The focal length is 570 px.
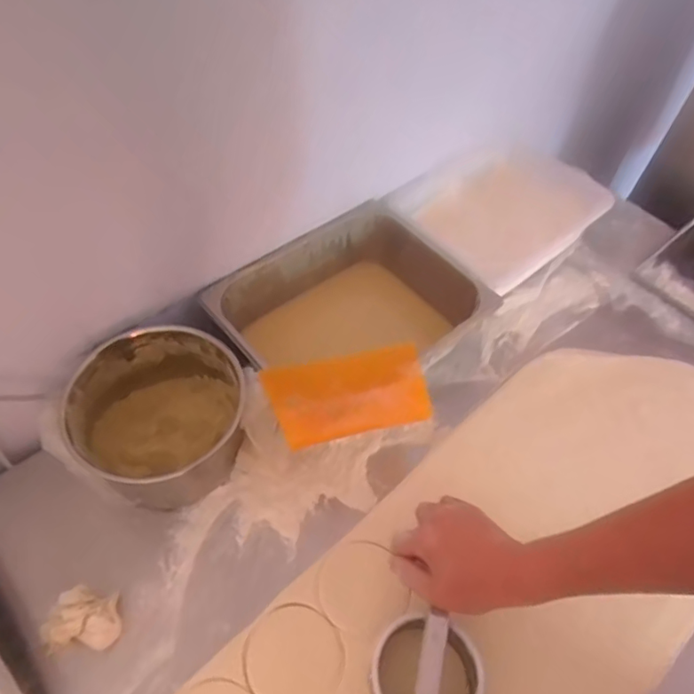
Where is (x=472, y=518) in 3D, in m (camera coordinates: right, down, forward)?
(0.126, 0.173, 0.570)

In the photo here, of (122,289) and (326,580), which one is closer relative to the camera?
(326,580)

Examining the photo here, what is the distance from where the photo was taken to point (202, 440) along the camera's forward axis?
67.1cm

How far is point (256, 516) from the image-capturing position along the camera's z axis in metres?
0.678

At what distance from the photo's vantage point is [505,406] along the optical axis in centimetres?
76.6

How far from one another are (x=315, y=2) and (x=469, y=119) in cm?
61.2

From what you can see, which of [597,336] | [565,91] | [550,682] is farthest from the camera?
[565,91]

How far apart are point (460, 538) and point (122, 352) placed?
44.8 centimetres

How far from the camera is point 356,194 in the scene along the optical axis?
1.900 m

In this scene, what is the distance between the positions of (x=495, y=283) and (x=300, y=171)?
3.229 ft

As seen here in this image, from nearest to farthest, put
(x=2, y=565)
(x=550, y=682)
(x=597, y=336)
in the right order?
(x=550, y=682)
(x=2, y=565)
(x=597, y=336)

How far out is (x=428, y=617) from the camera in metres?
0.547

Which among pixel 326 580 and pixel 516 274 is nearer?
pixel 326 580

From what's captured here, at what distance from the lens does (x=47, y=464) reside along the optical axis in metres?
0.727

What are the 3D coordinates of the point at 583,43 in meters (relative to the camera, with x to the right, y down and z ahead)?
(0.496, -0.637, 1.187)

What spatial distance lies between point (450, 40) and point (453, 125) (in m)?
0.411

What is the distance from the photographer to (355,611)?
611 millimetres

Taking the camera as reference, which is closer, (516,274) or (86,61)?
(86,61)

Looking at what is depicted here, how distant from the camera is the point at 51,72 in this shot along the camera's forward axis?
2.133 ft

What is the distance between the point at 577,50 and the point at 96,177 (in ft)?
3.497

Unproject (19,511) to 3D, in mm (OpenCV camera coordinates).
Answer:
(-409, 205, 706)

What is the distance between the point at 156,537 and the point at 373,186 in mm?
1477

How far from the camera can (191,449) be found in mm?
663
